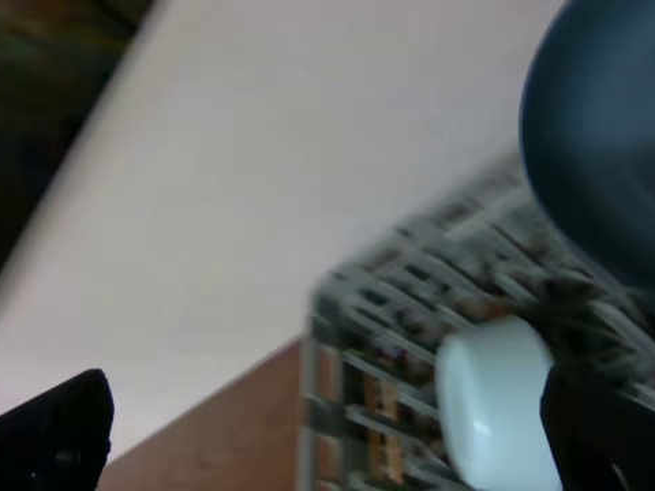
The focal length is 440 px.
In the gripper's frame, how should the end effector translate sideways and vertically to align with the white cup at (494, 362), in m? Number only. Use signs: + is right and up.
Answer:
0.107, -0.105
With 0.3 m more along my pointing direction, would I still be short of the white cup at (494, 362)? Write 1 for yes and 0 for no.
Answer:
0
